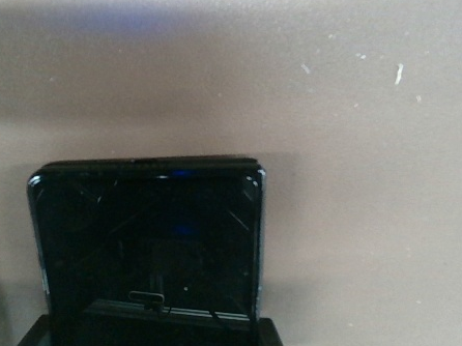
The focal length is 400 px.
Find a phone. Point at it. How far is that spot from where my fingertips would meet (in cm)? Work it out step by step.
Where the fingertips would meet: at (159, 333), depth ≈ 16.4 cm
Phone: at (149, 242), depth ≈ 12.6 cm
Forward = object depth − fingertip depth = 12.6 − 16.4 = -3.8 cm
Right of the fingertips ≈ -0.1 cm
Down from the fingertips ≈ -4.2 cm
Total distance = √(forward² + right² + down²) = √((-3.8)² + (-0.1)² + (-4.2)²) = 5.7 cm
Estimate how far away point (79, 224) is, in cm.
12.4
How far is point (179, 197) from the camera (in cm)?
12.1
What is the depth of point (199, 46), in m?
0.12
